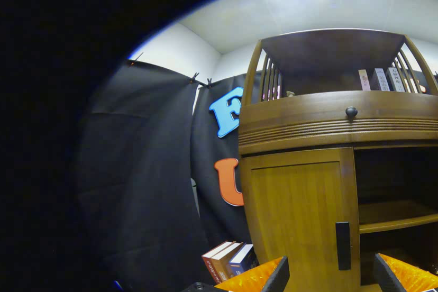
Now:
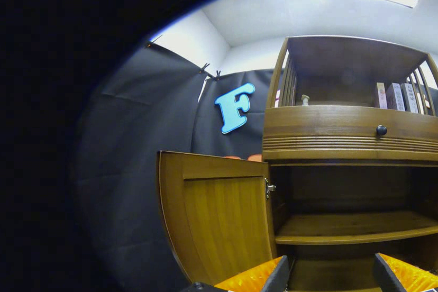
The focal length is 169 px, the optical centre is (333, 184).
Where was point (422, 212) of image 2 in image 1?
[422, 200]
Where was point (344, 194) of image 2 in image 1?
hidden
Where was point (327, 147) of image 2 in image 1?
[298, 135]
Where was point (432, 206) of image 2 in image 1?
[430, 193]
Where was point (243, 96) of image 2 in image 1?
[234, 100]
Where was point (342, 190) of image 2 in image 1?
hidden
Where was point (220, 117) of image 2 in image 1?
[215, 122]
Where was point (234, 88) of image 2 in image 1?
[226, 93]
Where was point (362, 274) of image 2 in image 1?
[357, 270]
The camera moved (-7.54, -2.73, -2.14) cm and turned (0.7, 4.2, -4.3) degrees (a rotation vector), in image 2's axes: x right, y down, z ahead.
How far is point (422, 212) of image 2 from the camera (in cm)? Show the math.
Same point in image 1: (422, 200)
Lens distortion: too large to triangulate
Estimated depth ≈ 56.7 cm
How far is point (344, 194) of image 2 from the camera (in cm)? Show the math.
Same point in image 1: hidden, so can't triangulate
Estimated depth ≈ 68.0 cm
